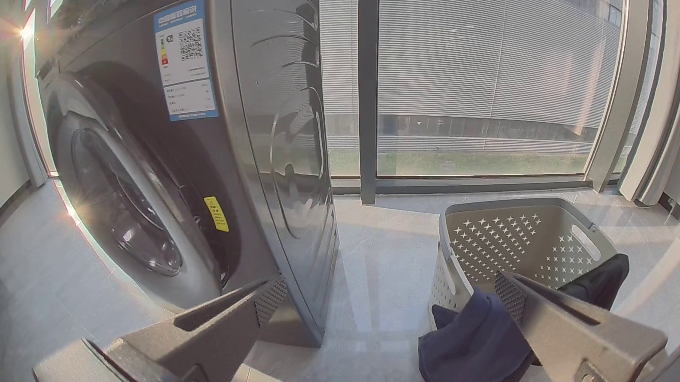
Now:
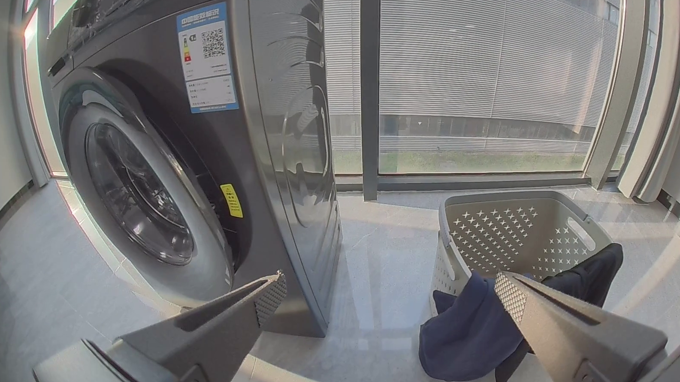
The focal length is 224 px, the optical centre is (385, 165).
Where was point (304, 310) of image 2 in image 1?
[298, 320]
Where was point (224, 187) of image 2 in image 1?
[208, 200]
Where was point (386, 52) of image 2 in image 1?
[386, 51]
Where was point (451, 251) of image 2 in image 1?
[452, 265]
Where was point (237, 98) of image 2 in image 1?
[217, 104]
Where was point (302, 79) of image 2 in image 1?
[297, 80]
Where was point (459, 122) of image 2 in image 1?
[459, 124]
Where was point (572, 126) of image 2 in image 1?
[572, 127]
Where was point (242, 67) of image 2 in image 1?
[222, 69]
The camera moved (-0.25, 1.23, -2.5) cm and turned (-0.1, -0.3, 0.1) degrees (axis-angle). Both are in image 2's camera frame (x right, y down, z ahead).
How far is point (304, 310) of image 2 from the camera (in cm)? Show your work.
In image 1: (298, 320)
Lens distortion: too large to triangulate
Depth by eye ≈ 40.3 cm
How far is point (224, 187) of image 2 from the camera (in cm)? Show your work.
In image 1: (208, 200)
Lens distortion: too large to triangulate
Depth by eye ≈ 25.0 cm
